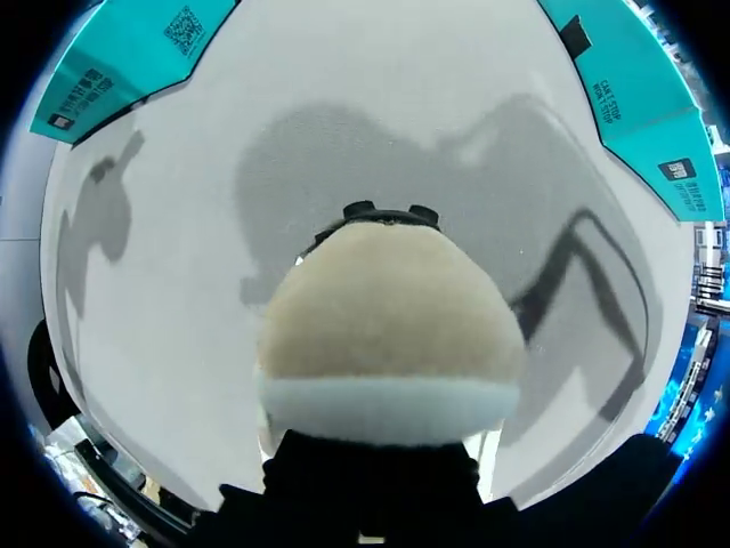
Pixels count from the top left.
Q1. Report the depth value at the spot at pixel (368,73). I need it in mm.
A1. 129 millimeters.

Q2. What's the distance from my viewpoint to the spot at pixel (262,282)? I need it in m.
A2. 0.137 meters.

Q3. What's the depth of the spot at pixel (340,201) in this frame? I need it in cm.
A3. 13.5 centimeters.

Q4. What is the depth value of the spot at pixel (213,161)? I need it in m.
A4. 0.131 meters.

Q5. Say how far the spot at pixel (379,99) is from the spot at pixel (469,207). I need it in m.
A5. 0.090 meters.

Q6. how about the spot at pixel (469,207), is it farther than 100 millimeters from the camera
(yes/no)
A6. Yes.

